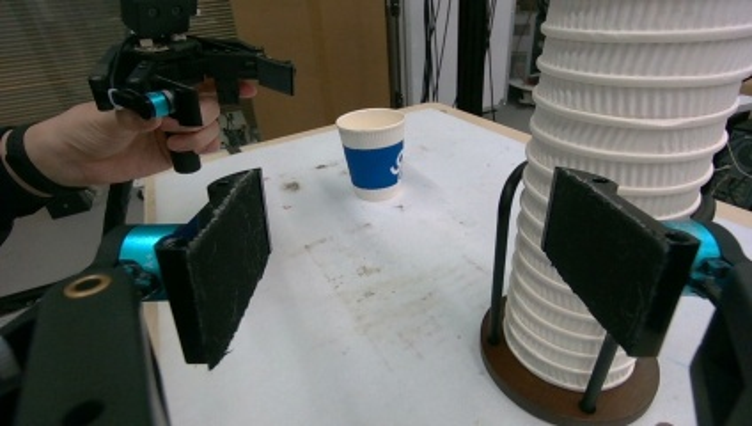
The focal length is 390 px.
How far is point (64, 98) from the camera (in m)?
2.164
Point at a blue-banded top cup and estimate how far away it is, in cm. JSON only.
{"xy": [371, 141], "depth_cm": 41.0}
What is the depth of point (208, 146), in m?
0.347
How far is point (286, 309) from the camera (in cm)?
31.6
